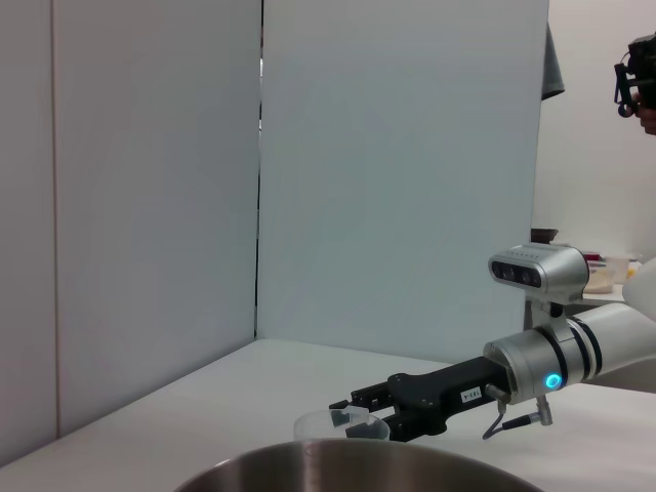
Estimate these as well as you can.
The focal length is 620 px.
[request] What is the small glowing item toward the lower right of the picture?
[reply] A blue ring-shaped light
[request] Pixel (530, 372) vs pixel (271, 173), which is nearer the lens?
[reply] pixel (530, 372)
[request] Find the depth of pixel (211, 277). In inches, please. Round it.
[reply] 34 inches
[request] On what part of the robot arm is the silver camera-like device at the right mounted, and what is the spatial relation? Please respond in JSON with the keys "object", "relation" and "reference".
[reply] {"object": "silver camera-like device", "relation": "on top of", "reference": "wrist of the robot arm"}
[request] Depth check: is the cup at pixel (340, 422) in front of pixel (110, 50) from the camera's point of view?
[reply] yes
[request] What distance separates pixel (33, 235) from the camera (inches)? Round it.
[reply] 22 inches
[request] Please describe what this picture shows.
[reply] A white robot arm with a black gripper reaches in from the right toward a clear container above a white surface, with pale panels behind it and a dark, rounded object at the bottom edge.
